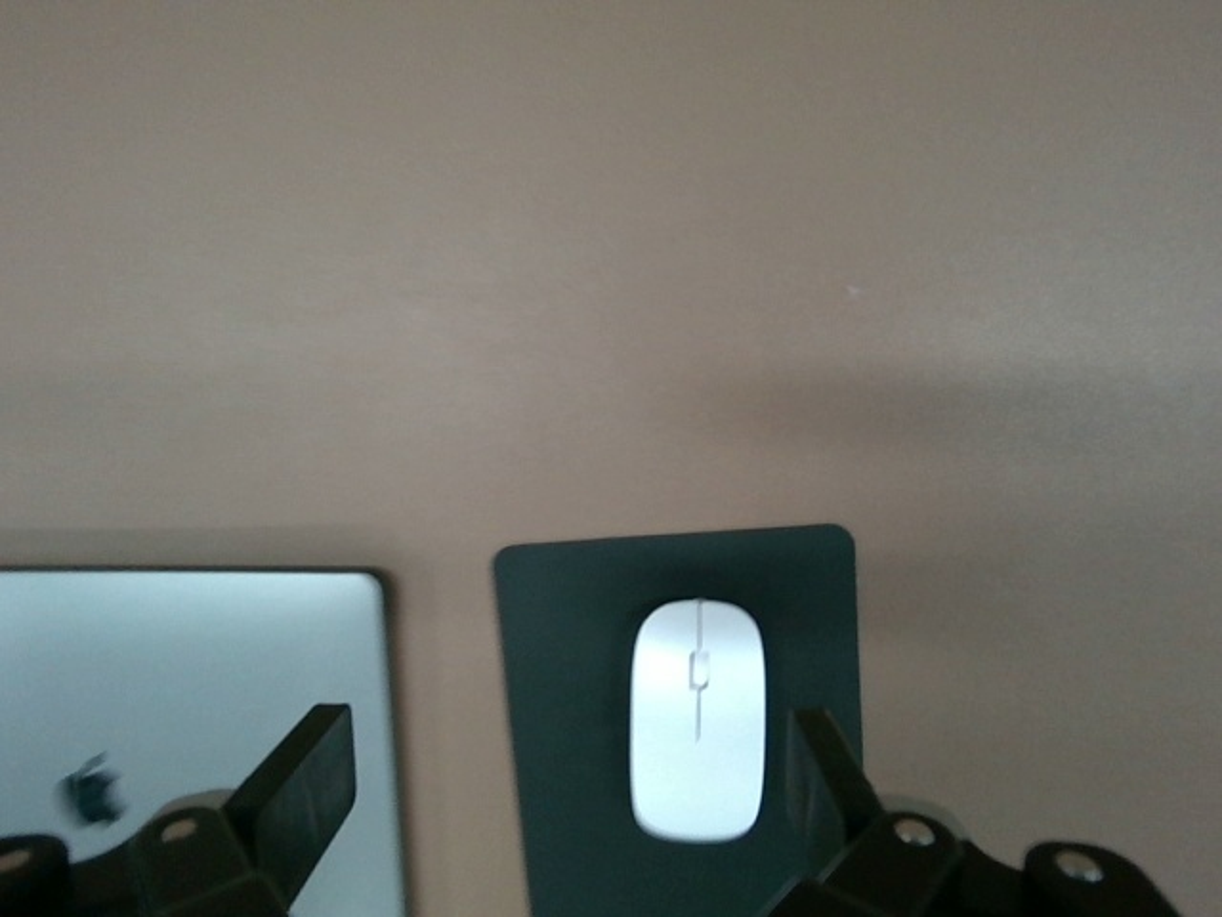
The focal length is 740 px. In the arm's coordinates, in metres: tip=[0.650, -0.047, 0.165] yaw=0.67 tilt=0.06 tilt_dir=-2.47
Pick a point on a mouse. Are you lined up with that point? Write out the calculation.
Mouse: at (697, 705)
Going straight down, the gripper lands at: (618, 569)
Gap right in the image ≈ 0.035 m
Gap up in the image ≈ -0.057 m
Image right, in the arm's axes = (cos(yaw), sin(yaw)) = (cos(0.67), sin(0.67)) = (0.784, 0.621)
Image up, in the arm's axes = (-sin(yaw), cos(yaw)) = (-0.621, 0.784)
Move = gap right · image right + gap up · image up = 0.035 · (0.784, 0.621) + (-0.057) · (-0.621, 0.784) = (0.063, -0.023) m
New position = tip + move = (0.650, -0.047) + (0.063, -0.023) = (0.713, -0.070) m
Length of the move = √(0.063² + (-0.023)²) = 0.067 m
Lined up (within 0.02 m)? 0.067 ≥ 0.02, so no
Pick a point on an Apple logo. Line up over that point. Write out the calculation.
Apple logo: at (90, 801)
Going straight down, the gripper lands at: (618, 569)
Gap right in the image ≈ -0.258 m
Gap up in the image ≈ -0.112 m
Image right, in the arm's axes = (cos(yaw), sin(yaw)) = (cos(0.67), sin(0.67)) = (0.784, 0.621)
Image up, in the arm's axes = (-sin(yaw), cos(yaw)) = (-0.621, 0.784)
Move = gap right · image right + gap up · image up = -0.258 · (0.784, 0.621) + (-0.112) · (-0.621, 0.784) = (-0.133, -0.248) m
New position = tip + move = (0.650, -0.047) + (-0.133, -0.248) = (0.517, -0.295) m
Length of the move = √((-0.133)² + (-0.248)²) = 0.281 m
Lined up before the move (within 0.02 m)? 0.281 ≥ 0.02, so no
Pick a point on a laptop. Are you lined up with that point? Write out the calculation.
Laptop: at (149, 682)
Going straight down, the gripper lands at: (618, 569)
Gap right in the image ≈ -0.222 m
Gap up in the image ≈ -0.051 m
Image right, in the arm's axes = (cos(yaw), sin(yaw)) = (cos(0.67), sin(0.67)) = (0.784, 0.621)
Image up, in the arm's axes = (-sin(yaw), cos(yaw)) = (-0.621, 0.784)
Move = gap right · image right + gap up · image up = -0.222 · (0.784, 0.621) + (-0.051) · (-0.621, 0.784) = (-0.142, -0.178) m
New position = tip + move = (0.650, -0.047) + (-0.142, -0.178) = (0.508, -0.225) m
Length of the move = √((-0.142)² + (-0.178)²) = 0.228 m
Lined up (within 0.02 m)? 0.228 ≥ 0.02, so no
